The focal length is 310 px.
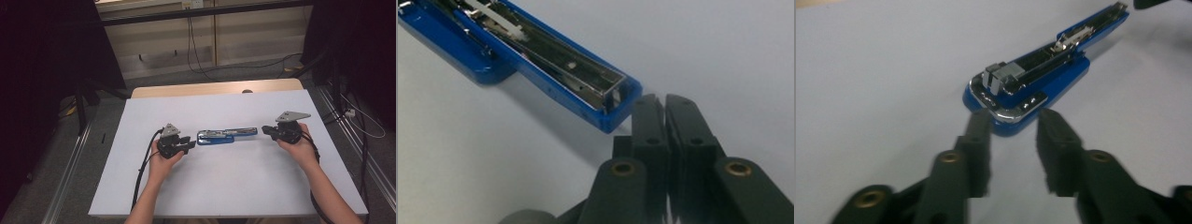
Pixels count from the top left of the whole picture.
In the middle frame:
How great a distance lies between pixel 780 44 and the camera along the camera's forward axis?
0.601ft

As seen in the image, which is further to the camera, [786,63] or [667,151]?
[786,63]

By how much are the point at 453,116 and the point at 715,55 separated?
0.504 ft

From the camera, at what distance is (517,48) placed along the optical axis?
150 mm

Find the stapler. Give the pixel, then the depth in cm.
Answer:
(506, 52), 15.6 cm

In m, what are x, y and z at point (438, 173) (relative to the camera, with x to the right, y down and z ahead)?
(-0.072, 0.028, 0.151)

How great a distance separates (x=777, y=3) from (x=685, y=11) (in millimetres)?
71

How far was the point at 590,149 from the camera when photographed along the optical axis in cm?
15.1

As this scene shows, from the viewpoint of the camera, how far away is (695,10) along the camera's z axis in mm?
209

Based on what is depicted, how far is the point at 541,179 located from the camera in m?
0.144

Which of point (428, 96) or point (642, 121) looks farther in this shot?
point (428, 96)

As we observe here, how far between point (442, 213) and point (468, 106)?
58 mm

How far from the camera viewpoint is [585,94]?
127 millimetres

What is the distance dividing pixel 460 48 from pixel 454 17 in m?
0.018

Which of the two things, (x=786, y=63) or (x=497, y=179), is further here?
(x=786, y=63)

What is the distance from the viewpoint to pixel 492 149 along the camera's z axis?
0.156 metres

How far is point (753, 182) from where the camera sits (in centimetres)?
6.0

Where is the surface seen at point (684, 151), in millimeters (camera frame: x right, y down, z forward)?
(22, 10, 73)
